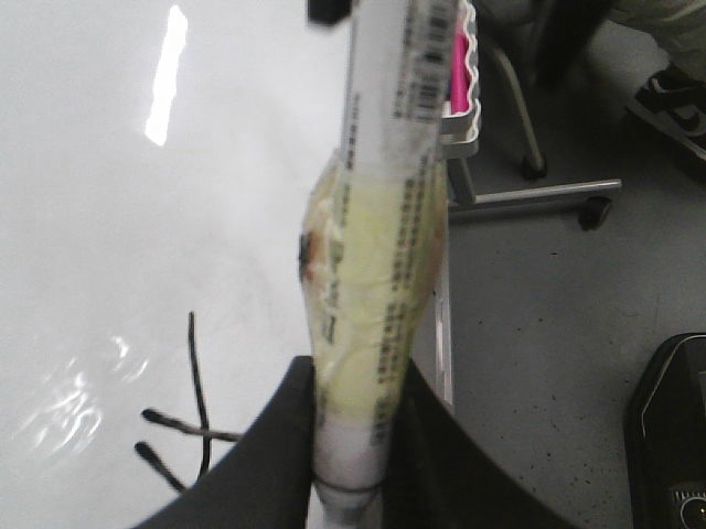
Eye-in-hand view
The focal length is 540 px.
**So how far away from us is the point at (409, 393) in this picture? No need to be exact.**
0.09m.

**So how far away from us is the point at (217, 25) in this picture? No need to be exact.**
0.28m.

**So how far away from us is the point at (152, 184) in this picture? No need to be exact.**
0.24m.

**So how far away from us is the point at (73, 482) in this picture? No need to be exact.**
0.19m.

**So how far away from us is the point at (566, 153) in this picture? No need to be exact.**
1.16m.

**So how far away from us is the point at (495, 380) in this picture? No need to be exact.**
1.03m.

